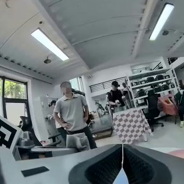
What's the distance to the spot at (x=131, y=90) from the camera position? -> approx. 245 cm
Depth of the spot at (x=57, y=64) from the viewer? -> approx. 310 cm
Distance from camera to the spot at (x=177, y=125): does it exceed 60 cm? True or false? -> true
